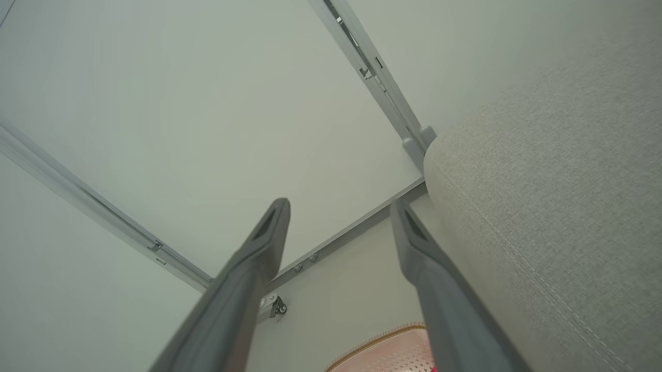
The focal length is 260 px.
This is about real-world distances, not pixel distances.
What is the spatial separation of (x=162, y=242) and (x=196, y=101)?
0.576m

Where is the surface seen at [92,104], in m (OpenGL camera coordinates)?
(-0.733, 0.249, -0.754)

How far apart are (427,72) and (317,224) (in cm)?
63.0

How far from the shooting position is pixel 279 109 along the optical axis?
785 mm

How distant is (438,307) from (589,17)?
3.493 ft

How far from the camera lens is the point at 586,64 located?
327 millimetres

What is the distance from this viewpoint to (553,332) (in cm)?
20.9

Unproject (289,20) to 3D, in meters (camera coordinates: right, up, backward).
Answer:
(-0.111, 0.449, -0.684)

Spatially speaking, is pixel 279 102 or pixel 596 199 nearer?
pixel 596 199

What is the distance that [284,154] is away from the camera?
84.7 cm

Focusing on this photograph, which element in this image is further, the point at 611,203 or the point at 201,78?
the point at 201,78

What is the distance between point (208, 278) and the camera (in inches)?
40.89

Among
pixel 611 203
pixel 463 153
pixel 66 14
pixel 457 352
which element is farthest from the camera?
pixel 66 14

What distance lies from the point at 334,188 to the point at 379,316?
1.398 ft

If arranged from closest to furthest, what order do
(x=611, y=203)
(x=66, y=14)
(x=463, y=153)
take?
(x=611, y=203), (x=463, y=153), (x=66, y=14)

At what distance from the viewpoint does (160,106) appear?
0.767m

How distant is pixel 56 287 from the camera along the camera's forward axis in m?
0.738

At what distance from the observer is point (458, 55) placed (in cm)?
72.2

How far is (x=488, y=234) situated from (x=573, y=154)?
12.2 cm

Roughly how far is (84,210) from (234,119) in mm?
555

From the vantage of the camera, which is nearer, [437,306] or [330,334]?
[437,306]

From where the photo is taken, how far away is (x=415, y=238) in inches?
3.38

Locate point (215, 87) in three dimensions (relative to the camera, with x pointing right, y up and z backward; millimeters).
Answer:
(-341, 292, -750)
